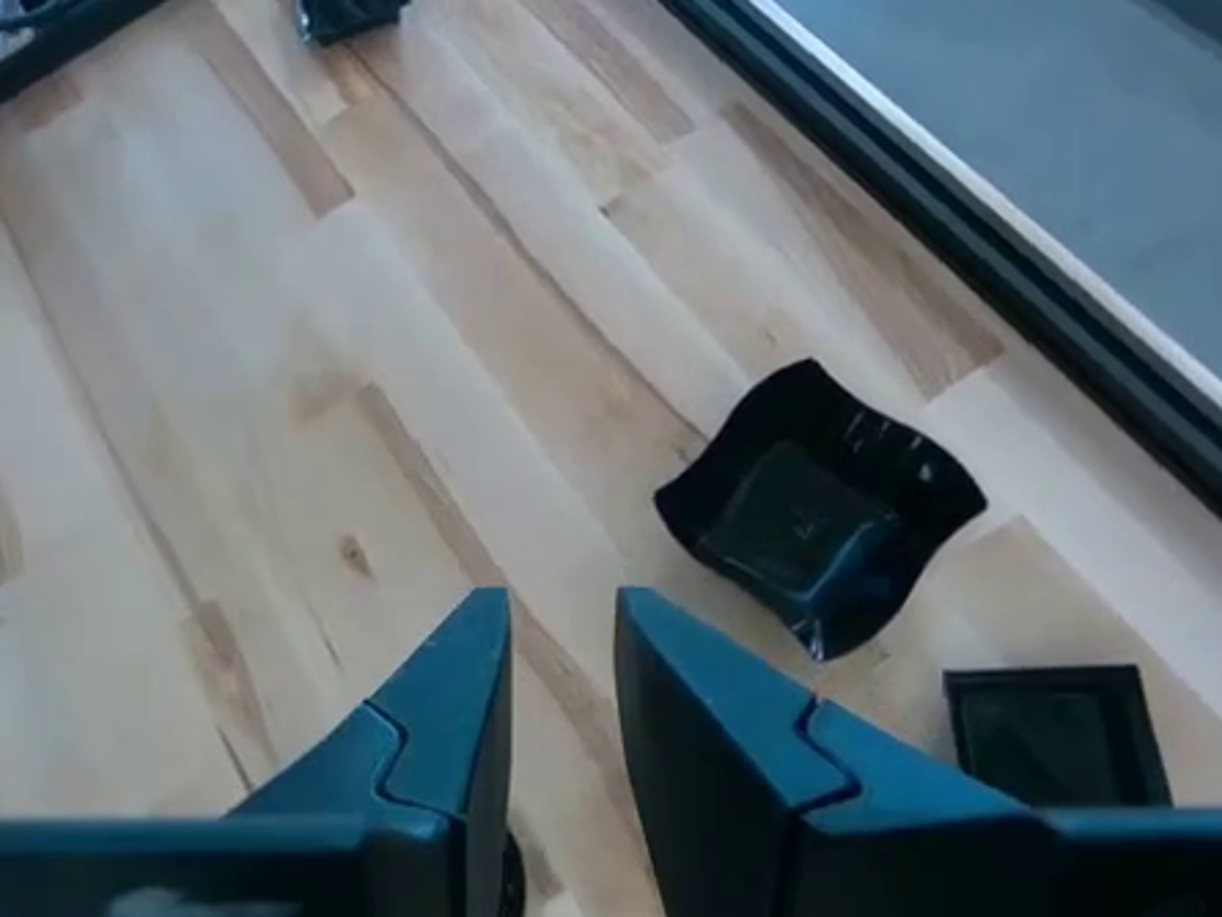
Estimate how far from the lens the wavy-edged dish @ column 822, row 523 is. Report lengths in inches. The wavy-edged dish @ column 822, row 523 sits about 13.5 inches away.
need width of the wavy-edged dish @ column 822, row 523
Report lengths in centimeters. I'd say 8.8 centimeters.
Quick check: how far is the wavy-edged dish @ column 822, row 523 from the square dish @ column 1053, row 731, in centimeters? It's about 10.3 centimeters.
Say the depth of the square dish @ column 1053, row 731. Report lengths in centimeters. The square dish @ column 1053, row 731 sits about 30.1 centimeters away.
